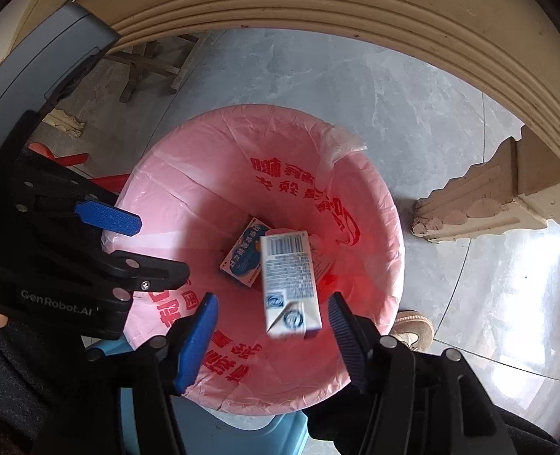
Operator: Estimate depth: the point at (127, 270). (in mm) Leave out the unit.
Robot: 81
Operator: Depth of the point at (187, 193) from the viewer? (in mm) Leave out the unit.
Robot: 255
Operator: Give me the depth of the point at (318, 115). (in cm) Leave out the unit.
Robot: 44.7
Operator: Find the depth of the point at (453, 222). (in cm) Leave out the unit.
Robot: 23.8
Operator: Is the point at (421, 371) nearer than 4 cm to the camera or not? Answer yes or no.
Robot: No.
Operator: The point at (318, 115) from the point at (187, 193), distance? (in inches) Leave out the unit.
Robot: 13.1
